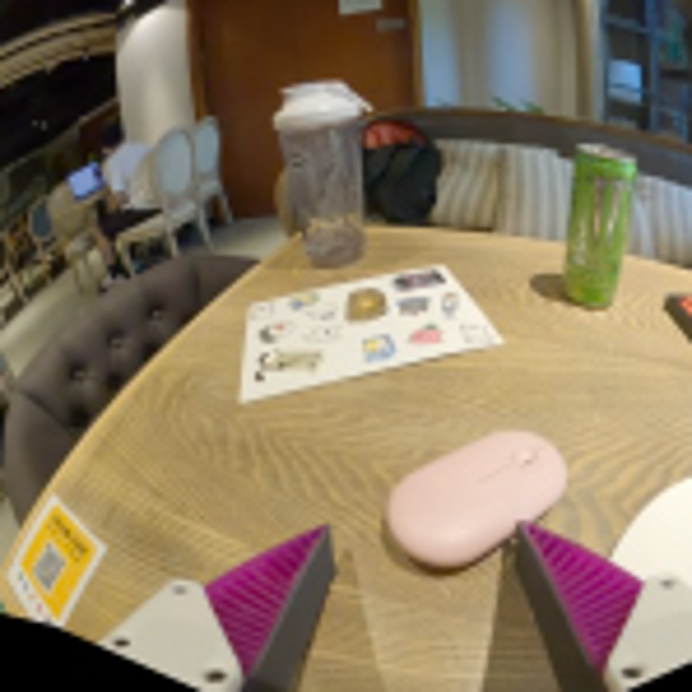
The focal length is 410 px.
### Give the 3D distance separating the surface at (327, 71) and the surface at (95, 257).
approximately 2.20 meters

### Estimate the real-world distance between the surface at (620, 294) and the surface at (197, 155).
approximately 2.97 meters

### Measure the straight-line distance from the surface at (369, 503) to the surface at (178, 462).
approximately 0.14 meters

